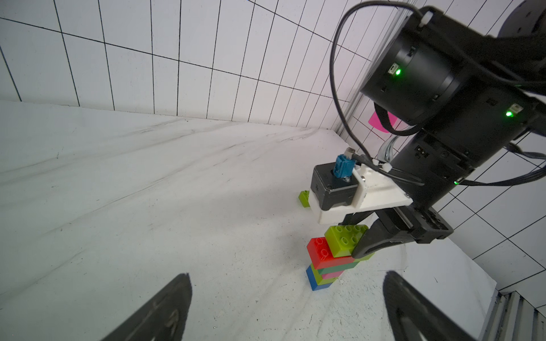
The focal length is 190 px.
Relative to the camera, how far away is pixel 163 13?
1.285ft

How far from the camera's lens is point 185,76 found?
0.480 m

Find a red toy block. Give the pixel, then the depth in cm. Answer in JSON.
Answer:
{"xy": [328, 265], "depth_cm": 25.5}

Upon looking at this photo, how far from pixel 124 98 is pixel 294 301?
53.9 centimetres

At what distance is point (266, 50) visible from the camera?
53.5 centimetres

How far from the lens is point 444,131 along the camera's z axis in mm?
172

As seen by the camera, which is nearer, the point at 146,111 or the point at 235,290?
the point at 235,290

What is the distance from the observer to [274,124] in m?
0.717

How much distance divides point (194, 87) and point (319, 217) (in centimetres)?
49.3

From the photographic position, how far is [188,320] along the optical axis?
21.8 cm

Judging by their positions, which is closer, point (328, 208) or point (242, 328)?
point (328, 208)

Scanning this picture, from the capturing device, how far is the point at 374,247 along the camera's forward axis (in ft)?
0.736

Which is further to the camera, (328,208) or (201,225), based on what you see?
(201,225)

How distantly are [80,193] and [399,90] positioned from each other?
409 mm

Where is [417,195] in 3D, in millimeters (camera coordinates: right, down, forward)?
(131, 22, 188)

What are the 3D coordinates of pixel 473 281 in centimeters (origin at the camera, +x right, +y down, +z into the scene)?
(46.5, 25.2, 46.6)

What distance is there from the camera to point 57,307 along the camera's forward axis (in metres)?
0.188

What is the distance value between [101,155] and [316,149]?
21.34 inches
